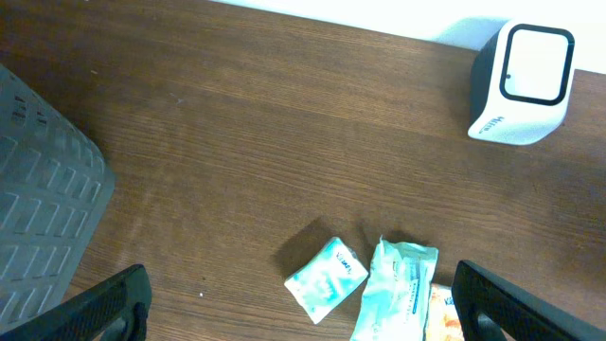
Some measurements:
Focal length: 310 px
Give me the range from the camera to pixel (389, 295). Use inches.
~12.0 in.

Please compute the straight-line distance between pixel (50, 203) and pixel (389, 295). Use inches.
~12.6 in.

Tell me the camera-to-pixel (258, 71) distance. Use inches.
~16.6 in.

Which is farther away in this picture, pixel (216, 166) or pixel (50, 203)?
Pixel (216, 166).

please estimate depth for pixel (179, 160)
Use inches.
~15.0 in.

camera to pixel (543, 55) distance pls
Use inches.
~13.7 in.

